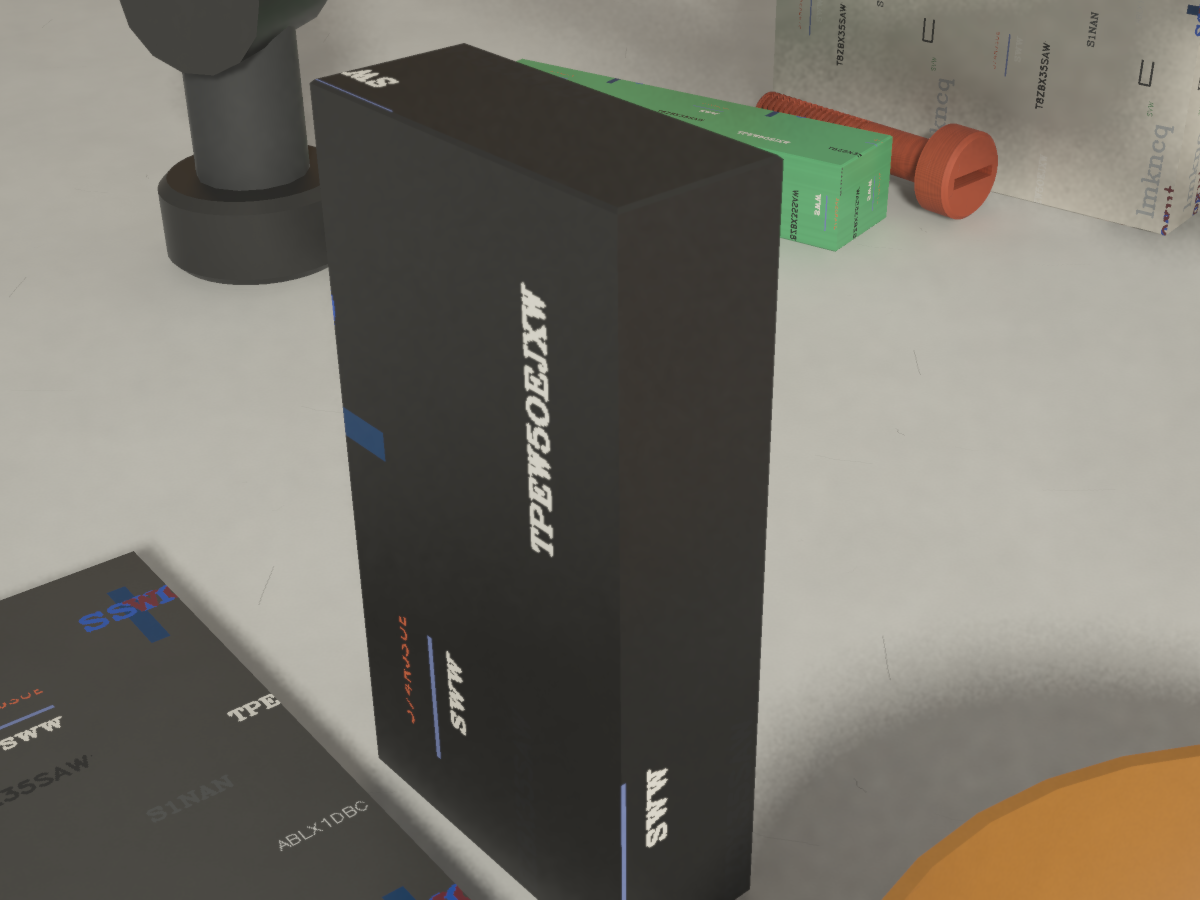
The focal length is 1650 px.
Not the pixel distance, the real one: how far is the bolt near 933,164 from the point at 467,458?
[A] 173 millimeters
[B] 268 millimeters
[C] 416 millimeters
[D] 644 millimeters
[C]

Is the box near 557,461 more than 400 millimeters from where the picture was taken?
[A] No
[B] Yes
[A]

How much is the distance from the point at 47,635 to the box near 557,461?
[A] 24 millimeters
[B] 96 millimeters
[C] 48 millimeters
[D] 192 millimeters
[D]

